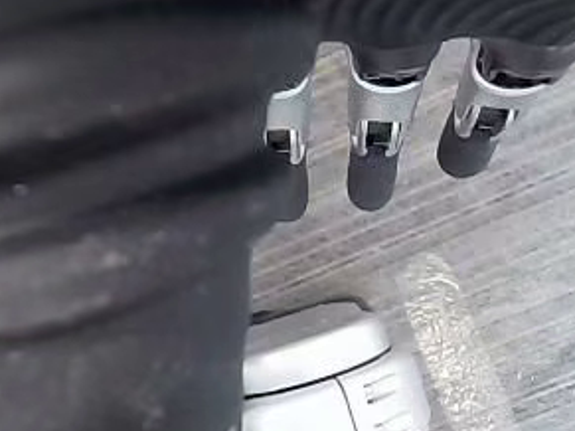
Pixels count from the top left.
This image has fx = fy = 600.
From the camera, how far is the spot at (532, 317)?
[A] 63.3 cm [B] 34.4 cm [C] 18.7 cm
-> [A]
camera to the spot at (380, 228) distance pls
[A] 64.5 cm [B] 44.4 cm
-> [A]
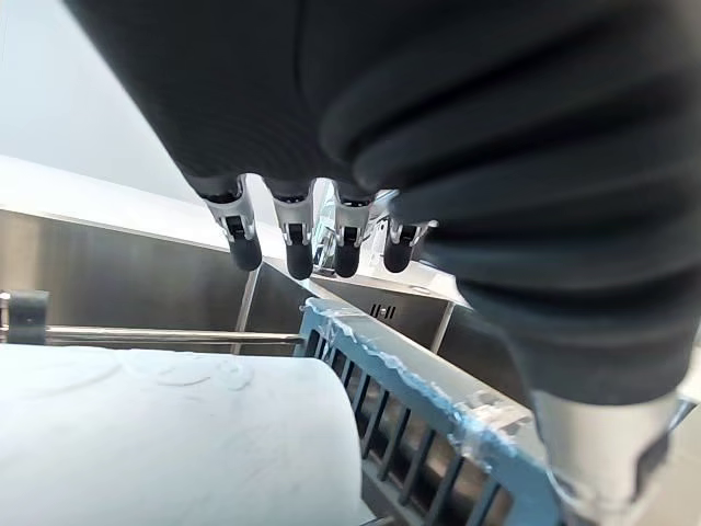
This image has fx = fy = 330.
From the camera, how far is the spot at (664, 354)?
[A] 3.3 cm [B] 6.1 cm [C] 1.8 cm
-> [B]
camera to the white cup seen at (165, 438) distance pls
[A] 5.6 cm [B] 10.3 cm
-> [B]
